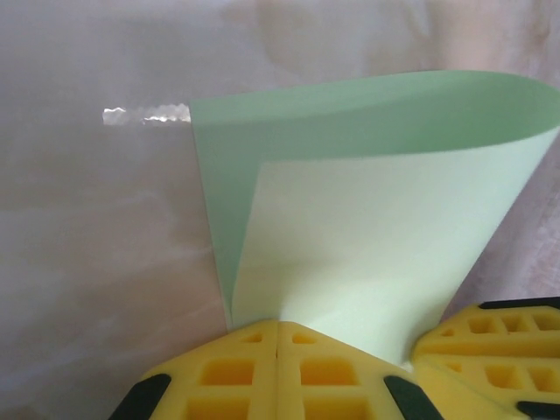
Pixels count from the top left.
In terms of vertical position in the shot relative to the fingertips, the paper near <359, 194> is further up.
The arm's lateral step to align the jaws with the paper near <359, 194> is 2.0 cm right.
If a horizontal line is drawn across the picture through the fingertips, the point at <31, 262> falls above it.
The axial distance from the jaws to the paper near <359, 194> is 0.9 cm.
